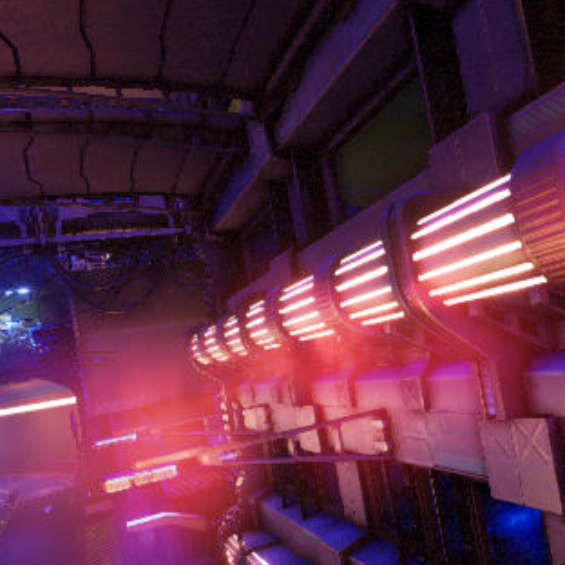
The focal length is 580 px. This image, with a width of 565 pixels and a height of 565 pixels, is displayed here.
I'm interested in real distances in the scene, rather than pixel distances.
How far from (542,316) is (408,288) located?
1.09m

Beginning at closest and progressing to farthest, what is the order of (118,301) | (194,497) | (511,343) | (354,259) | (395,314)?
(511,343) < (395,314) < (354,259) < (118,301) < (194,497)

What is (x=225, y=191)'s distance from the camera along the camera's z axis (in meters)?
12.6

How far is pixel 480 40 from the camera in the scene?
5.25 m

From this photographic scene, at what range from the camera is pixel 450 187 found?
5.02 meters

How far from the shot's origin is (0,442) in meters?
79.6

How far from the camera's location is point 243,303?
9110 mm

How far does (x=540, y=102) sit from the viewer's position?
13.5ft

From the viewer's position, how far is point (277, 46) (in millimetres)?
7838

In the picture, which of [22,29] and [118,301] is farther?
[118,301]

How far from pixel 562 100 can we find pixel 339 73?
361cm

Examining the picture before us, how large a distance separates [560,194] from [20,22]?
639 centimetres

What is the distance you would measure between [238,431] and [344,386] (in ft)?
13.7

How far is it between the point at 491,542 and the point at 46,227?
19.6 m

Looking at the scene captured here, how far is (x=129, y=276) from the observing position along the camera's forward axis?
76.3 ft

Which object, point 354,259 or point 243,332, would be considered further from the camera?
point 243,332

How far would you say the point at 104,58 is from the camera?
7965 millimetres

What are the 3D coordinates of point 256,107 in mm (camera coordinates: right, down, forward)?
(-326, -2601, 9070)

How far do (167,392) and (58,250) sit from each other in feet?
30.6

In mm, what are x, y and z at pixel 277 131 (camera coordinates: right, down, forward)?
(-3, -2309, 9241)

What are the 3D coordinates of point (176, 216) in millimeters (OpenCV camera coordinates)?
(-4002, -2526, 23942)

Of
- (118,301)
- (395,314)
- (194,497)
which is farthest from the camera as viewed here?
(194,497)

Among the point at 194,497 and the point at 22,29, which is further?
the point at 194,497
